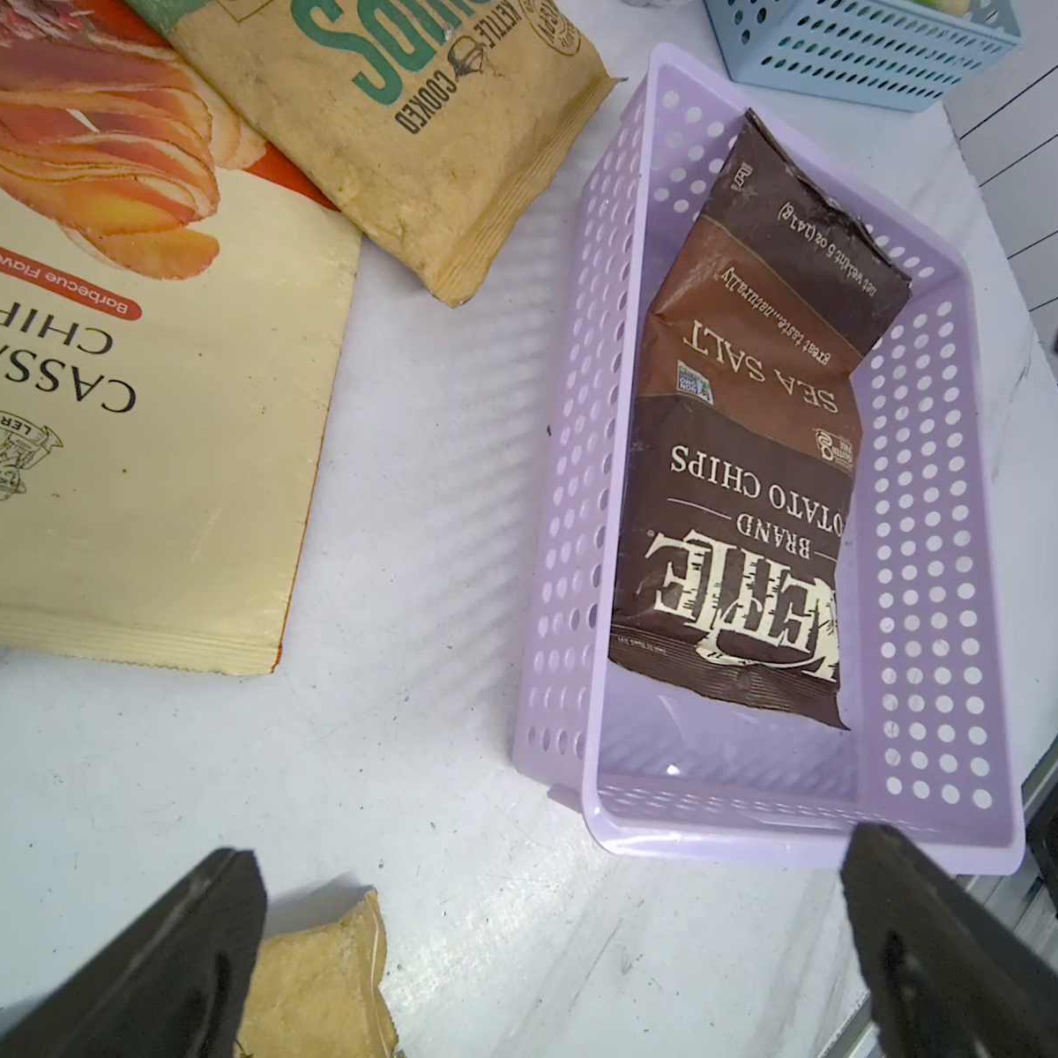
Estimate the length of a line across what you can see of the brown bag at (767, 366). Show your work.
Physical span ≈ 24.9 cm
Endpoints: (716, 697), (798, 167)
Span in pixels = sqrt((798 - 716)^2 + (697 - 167)^2) = 536 px
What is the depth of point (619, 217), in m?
0.272
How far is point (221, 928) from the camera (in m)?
0.082
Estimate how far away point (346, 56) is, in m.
0.257
